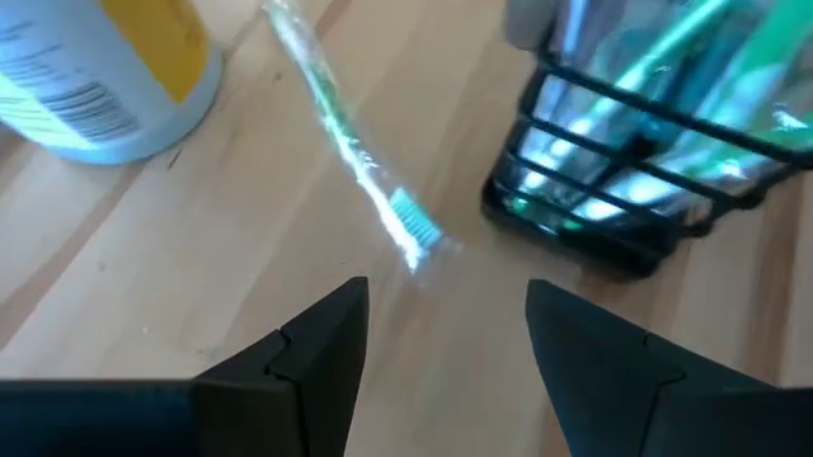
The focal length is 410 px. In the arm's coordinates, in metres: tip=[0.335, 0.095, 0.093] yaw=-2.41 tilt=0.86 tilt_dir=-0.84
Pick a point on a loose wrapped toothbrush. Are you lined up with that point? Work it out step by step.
Loose wrapped toothbrush: pixel (362, 166)
Spot straight below the gripper: (433, 363)
Gap right in the image ≈ -0.034 m
Gap up in the image ≈ 0.097 m
Image right, in the arm's axes = (cos(yaw), sin(yaw)) = (cos(-2.41), sin(-2.41)) = (-0.744, -0.668)
Image up, in the arm's axes = (-sin(yaw), cos(yaw)) = (0.668, -0.744)
Move = gap right × image right + gap up × image up = -0.034 × (-0.744, -0.668) + 0.097 × (0.668, -0.744) = (0.090, -0.049) m
Target = tip + move = (0.335, 0.095) + (0.090, -0.049) = (0.425, 0.046) m
Distance to move = √(0.090² + (-0.049)²) = 0.102 m
Lined up (within 0.02 m)? 0.102 ≥ 0.02, so no
